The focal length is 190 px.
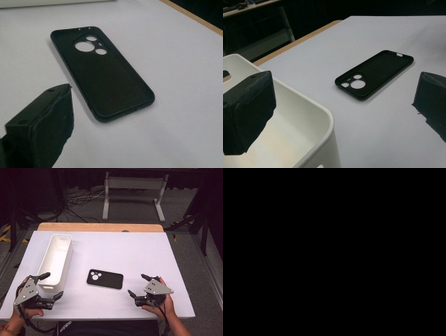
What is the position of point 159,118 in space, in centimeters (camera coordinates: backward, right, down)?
(-20.7, 5.5, 3.9)

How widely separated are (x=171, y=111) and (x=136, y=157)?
7.5 centimetres

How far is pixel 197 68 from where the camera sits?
0.957 ft

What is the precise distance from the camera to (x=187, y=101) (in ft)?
0.765

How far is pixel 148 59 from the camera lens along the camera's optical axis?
0.939 ft

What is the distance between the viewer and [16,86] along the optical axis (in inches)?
8.35

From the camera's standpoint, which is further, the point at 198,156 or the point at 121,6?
the point at 121,6

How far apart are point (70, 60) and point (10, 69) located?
0.225 ft

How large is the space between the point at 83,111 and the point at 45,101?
0.406ft

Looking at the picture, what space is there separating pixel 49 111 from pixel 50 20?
0.287 m

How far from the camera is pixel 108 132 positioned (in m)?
0.187

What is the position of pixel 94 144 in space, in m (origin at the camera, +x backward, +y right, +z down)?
(-0.176, -0.015, 0.056)

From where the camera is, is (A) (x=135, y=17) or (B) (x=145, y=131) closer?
(B) (x=145, y=131)

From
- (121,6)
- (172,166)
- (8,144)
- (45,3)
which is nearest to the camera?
(8,144)

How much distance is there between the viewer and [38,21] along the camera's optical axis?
0.315 metres

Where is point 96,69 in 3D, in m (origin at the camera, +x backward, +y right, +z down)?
(-0.249, -0.020, -0.019)

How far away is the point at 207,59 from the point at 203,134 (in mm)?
170

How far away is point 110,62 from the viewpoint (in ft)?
0.867

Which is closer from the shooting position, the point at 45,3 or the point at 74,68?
the point at 74,68

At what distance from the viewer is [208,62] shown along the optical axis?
31.3cm

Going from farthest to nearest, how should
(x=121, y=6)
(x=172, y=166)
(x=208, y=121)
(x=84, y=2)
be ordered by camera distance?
(x=121, y=6)
(x=84, y=2)
(x=208, y=121)
(x=172, y=166)

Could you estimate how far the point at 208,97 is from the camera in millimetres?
246
